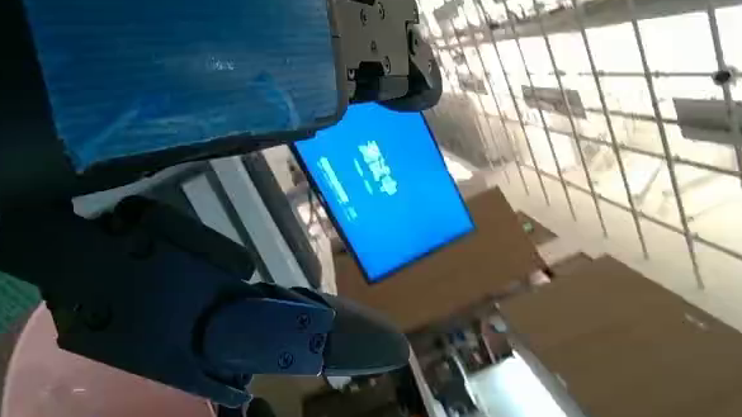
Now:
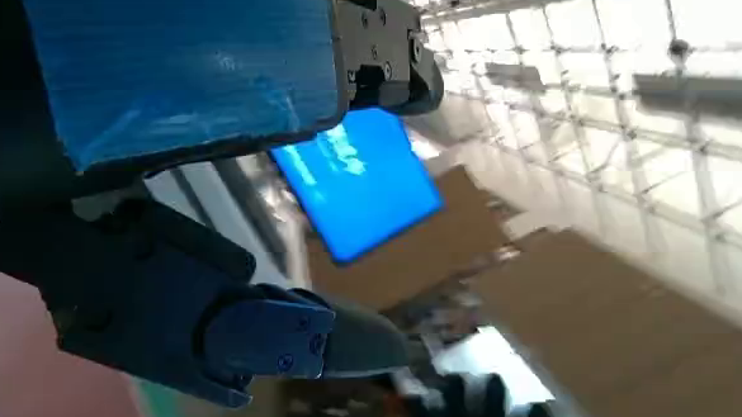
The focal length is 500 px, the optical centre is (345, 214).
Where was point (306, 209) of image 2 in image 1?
[339, 227]
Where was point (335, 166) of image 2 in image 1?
[370, 186]
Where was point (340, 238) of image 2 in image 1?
[372, 257]
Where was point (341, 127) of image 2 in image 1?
[375, 144]
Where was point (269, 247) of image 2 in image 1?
[303, 262]
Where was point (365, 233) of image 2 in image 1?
[398, 252]
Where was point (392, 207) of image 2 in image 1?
[425, 227]
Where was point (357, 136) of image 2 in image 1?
[392, 156]
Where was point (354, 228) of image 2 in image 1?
[387, 247]
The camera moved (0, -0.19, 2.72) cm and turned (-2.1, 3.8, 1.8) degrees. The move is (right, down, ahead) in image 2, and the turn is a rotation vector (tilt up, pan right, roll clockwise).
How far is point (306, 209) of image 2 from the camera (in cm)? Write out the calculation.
In image 1: (339, 227)
Lens distortion: small
With the camera's turn undone = (339, 227) rotated by (2.1, -3.8, -1.8) degrees = (306, 209)
Parallax in x = 306 - 306 = 0 px, too small to triangulate
Depth by eye ≈ 129.8 cm
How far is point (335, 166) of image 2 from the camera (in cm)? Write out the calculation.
In image 1: (370, 186)
Lens distortion: small
With the camera's turn undone = (370, 186) rotated by (2.1, -3.8, -1.8) degrees = (336, 167)
Parallax in x = 336 - 335 = 1 px, too small to triangulate
Depth by eye ≈ 128.5 cm
